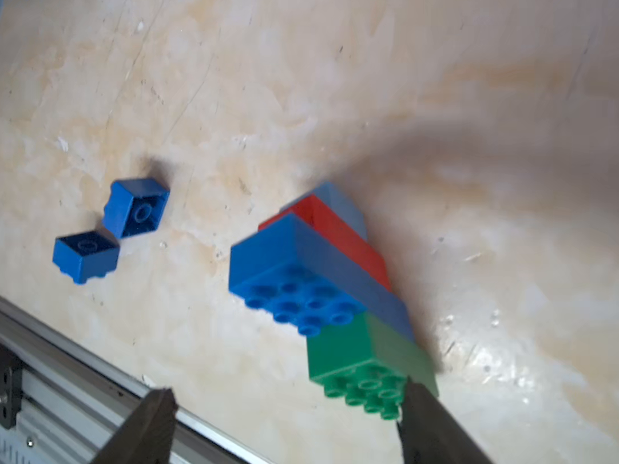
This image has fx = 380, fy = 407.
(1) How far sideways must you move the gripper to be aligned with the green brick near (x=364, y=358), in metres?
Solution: The lateral move that lines the hand up with the green brick near (x=364, y=358) is 0.031 metres to the right.
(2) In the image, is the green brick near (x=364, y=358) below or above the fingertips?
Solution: The green brick near (x=364, y=358) appears above the fingertips in the image.
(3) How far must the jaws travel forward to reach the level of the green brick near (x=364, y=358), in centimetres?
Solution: Depth-wise, along the approach, the green brick near (x=364, y=358) lies in front of the fingers by 4.4 centimetres.
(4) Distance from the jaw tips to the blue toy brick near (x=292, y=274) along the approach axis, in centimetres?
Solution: Along where the gripper points, the separation between its tips and the blue toy brick near (x=292, y=274) is 4.9 centimetres.
